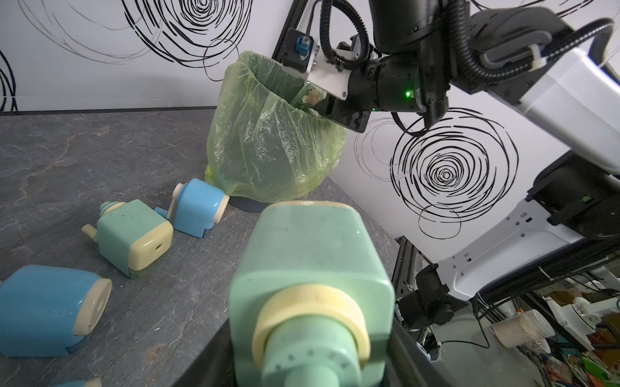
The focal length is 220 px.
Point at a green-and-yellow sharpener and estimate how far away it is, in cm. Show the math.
Location: (311, 291)
Edge pixels: (228, 294), (394, 294)
Size in the image = 394 - 228 = 166 px
True size ≈ 5.3 cm
Depth = focal length * true size / size in the image = 220 * 5.3 / 166 = 7.0 cm
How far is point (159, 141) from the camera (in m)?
0.48
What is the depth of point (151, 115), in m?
0.52
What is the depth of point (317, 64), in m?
0.26
